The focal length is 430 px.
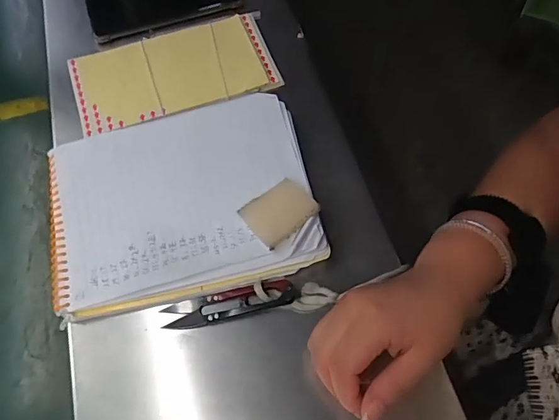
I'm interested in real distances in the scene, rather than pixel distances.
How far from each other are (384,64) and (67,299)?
132.9 centimetres

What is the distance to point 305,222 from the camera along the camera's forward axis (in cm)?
34.7

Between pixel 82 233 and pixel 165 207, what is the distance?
0.070 m

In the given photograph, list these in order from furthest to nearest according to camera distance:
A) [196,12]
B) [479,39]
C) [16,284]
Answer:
[479,39] > [196,12] > [16,284]

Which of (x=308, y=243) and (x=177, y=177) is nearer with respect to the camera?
(x=308, y=243)

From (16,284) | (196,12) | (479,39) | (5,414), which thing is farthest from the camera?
(479,39)

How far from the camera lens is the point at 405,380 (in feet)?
0.867

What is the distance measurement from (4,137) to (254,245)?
293 millimetres

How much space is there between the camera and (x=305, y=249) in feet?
1.119

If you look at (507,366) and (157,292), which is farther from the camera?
(507,366)

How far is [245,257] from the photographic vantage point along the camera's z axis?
1.132ft

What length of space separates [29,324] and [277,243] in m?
0.220

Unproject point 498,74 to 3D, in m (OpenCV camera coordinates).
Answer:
(0.695, -0.430, 1.378)

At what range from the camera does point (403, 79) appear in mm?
1437

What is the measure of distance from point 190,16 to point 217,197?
0.744 feet

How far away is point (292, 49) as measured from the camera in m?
0.451

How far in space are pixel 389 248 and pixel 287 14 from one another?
0.284m

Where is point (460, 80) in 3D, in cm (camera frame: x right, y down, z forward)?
(58.6, -41.9, 140.7)

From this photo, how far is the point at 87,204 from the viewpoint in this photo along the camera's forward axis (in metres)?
0.365

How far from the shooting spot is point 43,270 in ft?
1.245

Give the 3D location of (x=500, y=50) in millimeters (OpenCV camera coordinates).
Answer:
(689, -496, 1358)

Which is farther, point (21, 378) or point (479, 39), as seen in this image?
point (479, 39)

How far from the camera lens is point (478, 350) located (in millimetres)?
435
